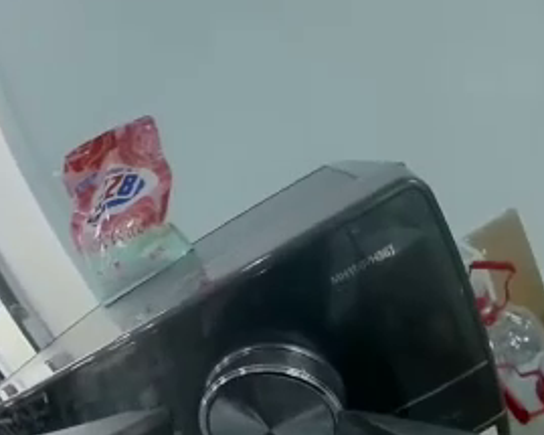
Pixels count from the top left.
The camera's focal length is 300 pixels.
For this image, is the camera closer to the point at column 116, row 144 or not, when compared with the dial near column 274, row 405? no
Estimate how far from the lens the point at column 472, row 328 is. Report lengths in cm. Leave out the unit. 11.9
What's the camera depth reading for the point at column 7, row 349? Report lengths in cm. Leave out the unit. 170.4
